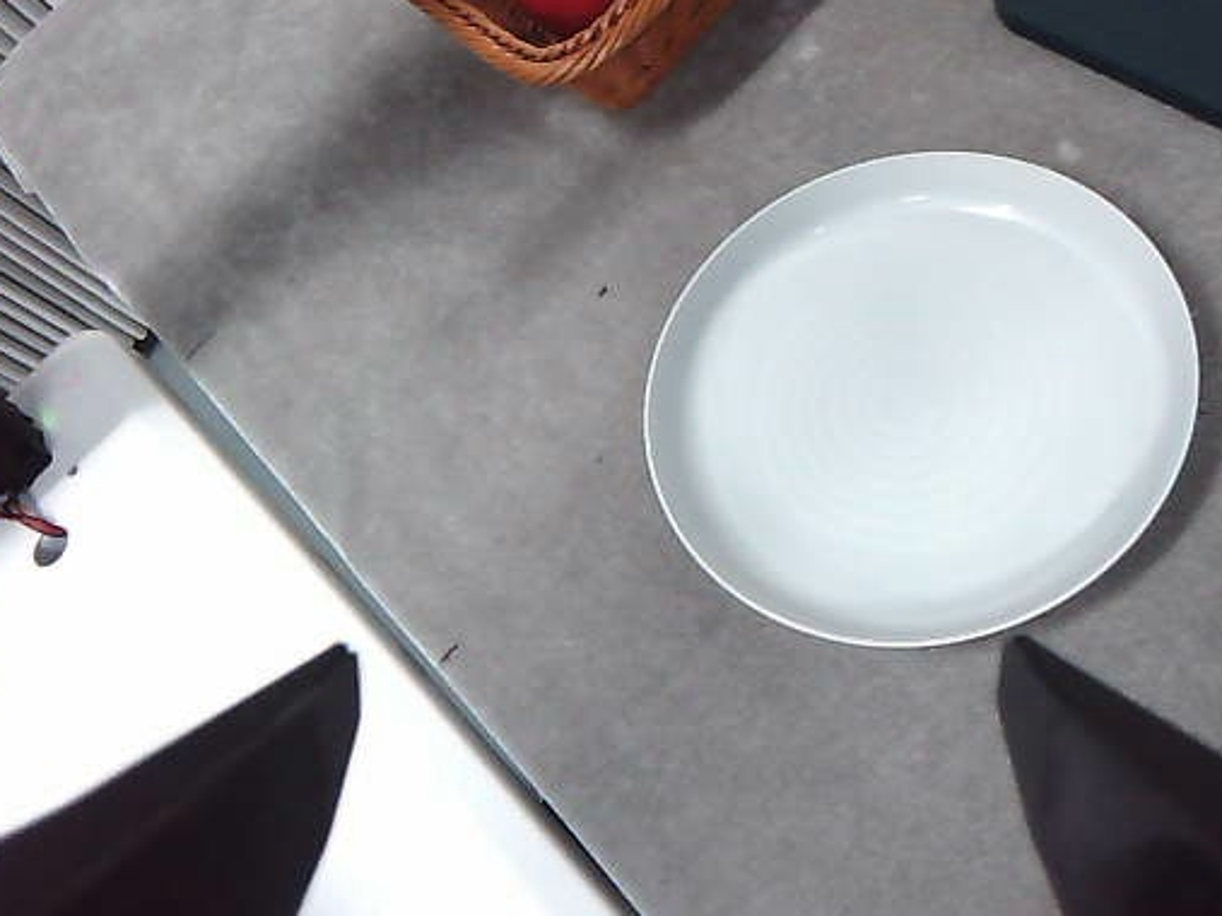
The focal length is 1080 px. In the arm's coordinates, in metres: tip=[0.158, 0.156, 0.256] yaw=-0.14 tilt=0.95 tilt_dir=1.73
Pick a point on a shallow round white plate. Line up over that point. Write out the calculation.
Shallow round white plate: at (919, 398)
Spot straight below the gripper: (984, 898)
Error right in the picture ≈ 0.000 m
Error up in the picture ≈ 0.159 m
Picture right, in the arm's axes = (cos(yaw), sin(yaw)) = (cos(-0.14), sin(-0.14)) = (0.990, -0.140)
Picture up, in the arm's axes = (-sin(yaw), cos(yaw)) = (0.140, 0.990)
Move = error right * picture right + error up * picture up = 0.000 * (0.990, -0.140) + 0.159 * (0.140, 0.990) = (0.022, 0.157) m
New position = tip + move = (0.158, 0.156) + (0.022, 0.157) = (0.180, 0.313) m
Length of the move = sqrt(0.022^2 + 0.157^2) = 0.159 m
Lined up already (within 0.02 m)? 0.159 >= 0.02, so no
